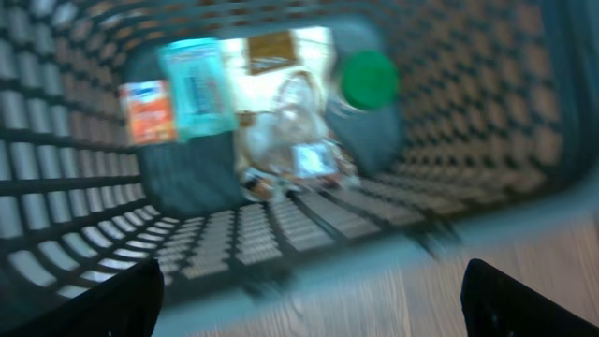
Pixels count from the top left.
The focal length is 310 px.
To put the green packet at the black basket at column 481, row 143, which way in the frame must it move? Answer with up or down.
Down.
Is the green packet thinner than 3 cm across?
No.
left or right: which way does the black basket at column 481, row 143 go to reach the green packet?
Left.
